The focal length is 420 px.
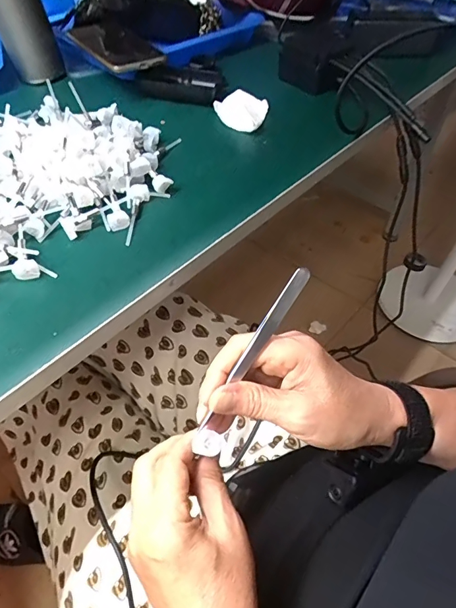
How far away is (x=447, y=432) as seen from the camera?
30.1cm

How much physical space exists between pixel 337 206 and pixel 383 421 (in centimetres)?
119.2

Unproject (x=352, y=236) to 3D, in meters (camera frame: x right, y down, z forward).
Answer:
(0.400, -0.218, 1.343)

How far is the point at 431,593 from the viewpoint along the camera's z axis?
0.210 metres

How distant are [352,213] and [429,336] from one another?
0.479 m

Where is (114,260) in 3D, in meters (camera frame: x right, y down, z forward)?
(-0.095, -0.037, 0.349)

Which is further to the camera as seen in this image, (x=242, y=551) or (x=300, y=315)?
(x=300, y=315)

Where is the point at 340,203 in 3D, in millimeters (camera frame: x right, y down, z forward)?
(368, -329, 1364)

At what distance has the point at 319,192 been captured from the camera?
1.426 metres

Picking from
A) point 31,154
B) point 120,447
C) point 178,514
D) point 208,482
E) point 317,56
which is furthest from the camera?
point 317,56

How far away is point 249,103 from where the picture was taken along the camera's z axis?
1.662ft

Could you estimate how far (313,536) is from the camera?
1.067 ft

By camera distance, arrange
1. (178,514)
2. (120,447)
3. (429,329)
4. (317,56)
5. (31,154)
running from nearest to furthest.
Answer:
(178,514), (31,154), (120,447), (317,56), (429,329)

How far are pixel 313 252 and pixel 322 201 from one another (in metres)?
0.201

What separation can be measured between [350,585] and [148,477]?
14.1 centimetres

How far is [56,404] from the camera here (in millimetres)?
503

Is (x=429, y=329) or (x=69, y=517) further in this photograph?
(x=429, y=329)

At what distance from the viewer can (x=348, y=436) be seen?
26.8 cm

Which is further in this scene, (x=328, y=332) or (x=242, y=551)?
(x=328, y=332)

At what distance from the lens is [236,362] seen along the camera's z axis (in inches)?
10.31

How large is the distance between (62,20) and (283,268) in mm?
848

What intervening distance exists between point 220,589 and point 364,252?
46.02 inches

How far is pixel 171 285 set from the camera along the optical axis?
351 millimetres
